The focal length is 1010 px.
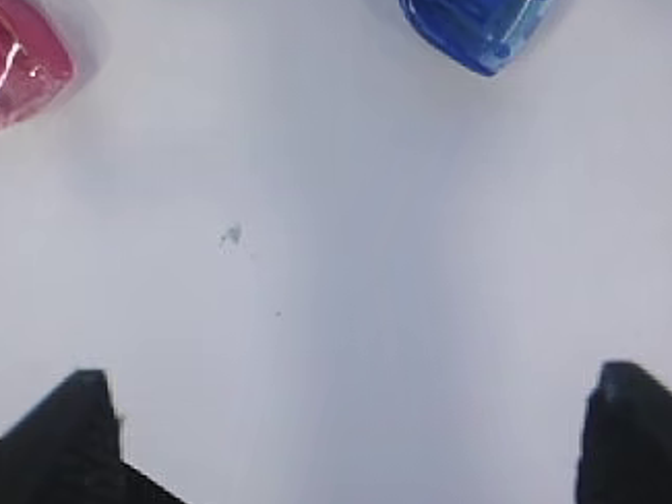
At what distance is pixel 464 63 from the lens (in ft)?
0.878

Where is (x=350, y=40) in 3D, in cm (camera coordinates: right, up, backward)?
(0.4, 6.1, -28.8)

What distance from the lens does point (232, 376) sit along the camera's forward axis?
323mm

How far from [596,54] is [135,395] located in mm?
178

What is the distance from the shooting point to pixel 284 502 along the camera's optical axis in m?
0.331

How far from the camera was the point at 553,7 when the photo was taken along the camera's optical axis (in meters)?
0.275

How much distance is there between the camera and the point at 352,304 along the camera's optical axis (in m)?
0.309

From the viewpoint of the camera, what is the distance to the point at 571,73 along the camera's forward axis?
27.9 cm

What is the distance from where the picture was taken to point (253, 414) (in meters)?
0.325

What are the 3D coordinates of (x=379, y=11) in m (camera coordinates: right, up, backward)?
(0.012, 0.069, -0.284)

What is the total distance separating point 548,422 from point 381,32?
0.414 ft

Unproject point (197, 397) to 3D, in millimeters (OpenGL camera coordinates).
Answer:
(-44, -46, -327)

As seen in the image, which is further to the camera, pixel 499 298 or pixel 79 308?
pixel 79 308

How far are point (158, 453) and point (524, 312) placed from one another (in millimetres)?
127

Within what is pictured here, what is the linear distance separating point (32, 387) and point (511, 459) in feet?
0.511

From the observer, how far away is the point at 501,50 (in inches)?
10.43

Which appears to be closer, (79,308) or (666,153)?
(666,153)

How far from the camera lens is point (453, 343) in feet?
1.004

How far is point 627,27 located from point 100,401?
0.683 ft

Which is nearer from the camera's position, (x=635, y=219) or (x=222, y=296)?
(x=635, y=219)
